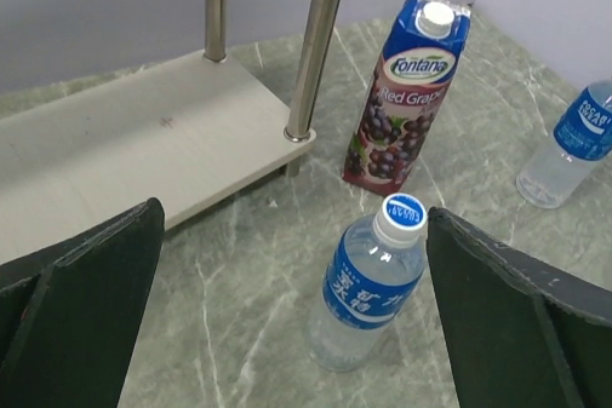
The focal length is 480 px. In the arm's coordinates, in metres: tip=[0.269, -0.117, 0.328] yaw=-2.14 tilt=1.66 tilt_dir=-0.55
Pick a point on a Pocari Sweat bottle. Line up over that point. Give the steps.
Pocari Sweat bottle: at (377, 265)
Where the gripper would land: below the picture
Offset right in the picture: about 0.072 m
Offset up in the picture: about 0.078 m
Picture right, in the arm's axes = (cos(yaw), sin(yaw)) = (cos(-2.14), sin(-2.14)) = (-0.539, -0.842)
Picture up, in the arm's axes = (-sin(yaw), cos(yaw)) = (0.842, -0.539)
Move = offset right * picture right + offset up * picture up = 0.072 * (-0.539, -0.842) + 0.078 * (0.842, -0.539) = (0.027, -0.103) m
Target = tip + move = (0.269, -0.117) + (0.027, -0.103) = (0.296, -0.220) m
Distance to move = sqrt(0.027^2 + (-0.103)^2) = 0.106 m
Lined up already (within 0.02 m)? 0.106 >= 0.02, so no
